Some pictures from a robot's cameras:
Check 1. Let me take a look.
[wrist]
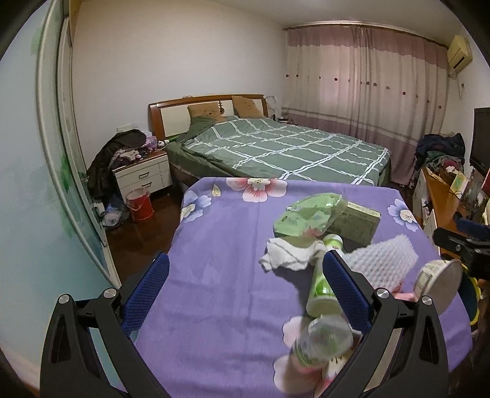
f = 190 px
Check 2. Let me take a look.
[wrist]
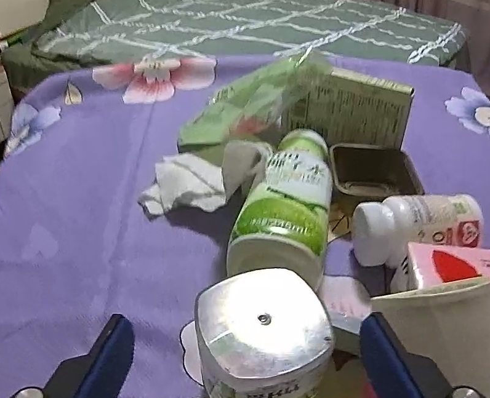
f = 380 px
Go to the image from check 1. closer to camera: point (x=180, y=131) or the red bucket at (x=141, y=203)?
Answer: the red bucket at (x=141, y=203)
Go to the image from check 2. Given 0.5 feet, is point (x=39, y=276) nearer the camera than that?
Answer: no
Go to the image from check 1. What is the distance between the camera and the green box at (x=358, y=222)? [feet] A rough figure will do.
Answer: 1 foot
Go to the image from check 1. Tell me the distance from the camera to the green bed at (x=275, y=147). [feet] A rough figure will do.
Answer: 5 feet
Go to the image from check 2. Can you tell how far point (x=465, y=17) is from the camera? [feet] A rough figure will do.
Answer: 7 feet
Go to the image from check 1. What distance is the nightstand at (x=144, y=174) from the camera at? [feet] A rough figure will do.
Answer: 5 feet
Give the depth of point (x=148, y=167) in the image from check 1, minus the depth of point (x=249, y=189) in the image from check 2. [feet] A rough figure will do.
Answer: 5 feet
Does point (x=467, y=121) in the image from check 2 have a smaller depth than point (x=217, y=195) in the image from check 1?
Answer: yes
